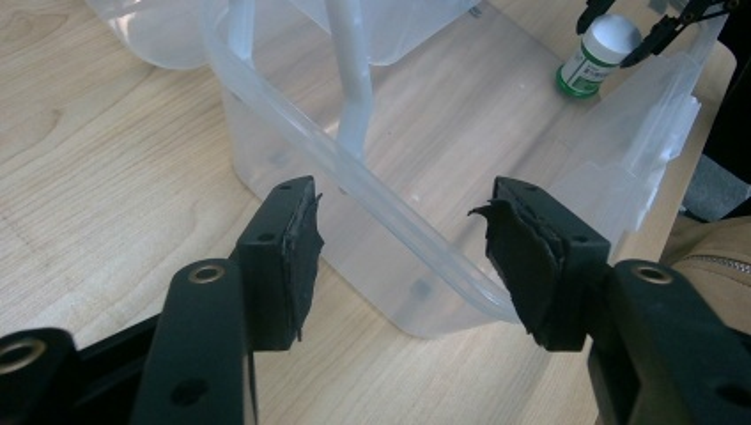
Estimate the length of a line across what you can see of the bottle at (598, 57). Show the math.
Actual size: about 3.2 cm
Opposite edges: (581, 43), (612, 69)
Size in pixels = sqrt((612 - 581)^2 + (69 - 43)^2) = 40 px
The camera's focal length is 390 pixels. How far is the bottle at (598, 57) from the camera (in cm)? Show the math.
Distance = focal length * actual size / size in pixels = 390 * 3.2 / 40 = 31.2 cm
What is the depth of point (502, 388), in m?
0.222
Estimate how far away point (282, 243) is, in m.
0.078
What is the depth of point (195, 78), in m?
0.255
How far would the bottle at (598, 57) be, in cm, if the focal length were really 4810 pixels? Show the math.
Distance = focal length * actual size / size in pixels = 4810 * 3.2 / 40 = 384.8 cm
